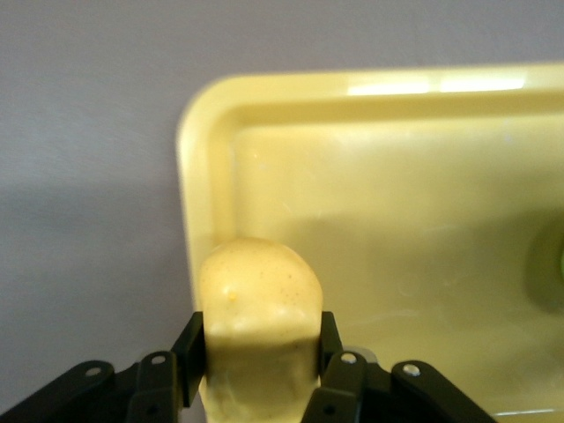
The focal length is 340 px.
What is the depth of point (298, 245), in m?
0.224
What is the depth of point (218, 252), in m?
0.155
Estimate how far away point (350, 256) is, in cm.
22.6
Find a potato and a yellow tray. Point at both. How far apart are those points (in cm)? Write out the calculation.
Potato: pixel (259, 293), depth ≈ 14.2 cm
Yellow tray: pixel (414, 182), depth ≈ 21.8 cm
Gap across the image ≈ 10.8 cm
Depth gap = 21.8 − 14.2 = 7.6 cm
Straight-line distance = √(gap across the image² + depth gap²) = √(10.8² + 7.6²) = 13.2 cm
